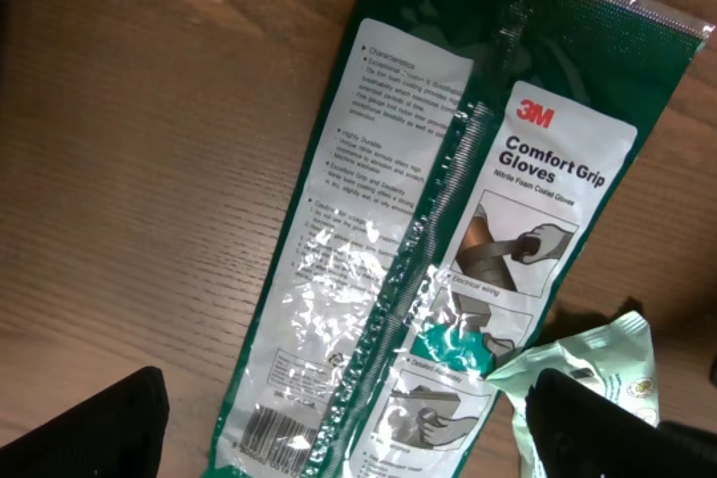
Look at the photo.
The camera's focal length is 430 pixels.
### With x increasing toward the image's left edge, which of the barcode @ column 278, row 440 or the package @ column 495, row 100 has the larger x?
[a] the package
[b] the barcode
b

### To turn away from the package, should the wrist camera pan left or right?
[a] right
[b] left
b

### If you convert top-origin pixel y to y-up coordinates using y' = height - y, which has the smaller y', the package or the barcode?
[a] the package
[b] the barcode
b

